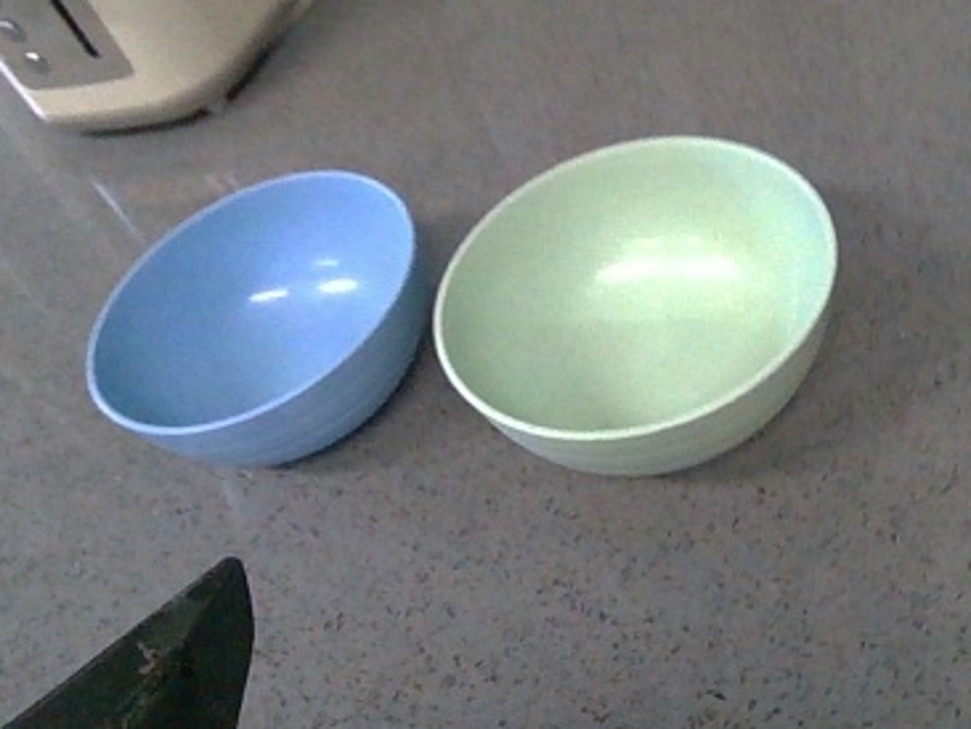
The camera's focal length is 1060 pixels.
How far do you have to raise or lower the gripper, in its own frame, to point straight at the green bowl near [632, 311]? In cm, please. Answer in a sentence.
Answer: The up/down offset of the green bowl near [632, 311] from the tool axis, in the gripper frame, is 11.8 cm down.
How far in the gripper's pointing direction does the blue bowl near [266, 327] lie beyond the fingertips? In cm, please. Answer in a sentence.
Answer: The axial distance from the jaws to the blue bowl near [266, 327] is 30.8 cm.
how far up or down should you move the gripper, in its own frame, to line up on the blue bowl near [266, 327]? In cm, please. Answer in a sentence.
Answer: For the arm to point straight at the blue bowl near [266, 327], its up/down shift in the gripper's frame is 14.1 cm down.
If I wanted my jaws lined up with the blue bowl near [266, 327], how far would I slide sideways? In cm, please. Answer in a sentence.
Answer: With respect to the gripper tips, the lateral displacement of the blue bowl near [266, 327] is 13.8 cm to the left.
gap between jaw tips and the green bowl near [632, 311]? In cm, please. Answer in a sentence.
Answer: From the fingertips, the distance to the green bowl near [632, 311] comes to 30.2 cm.
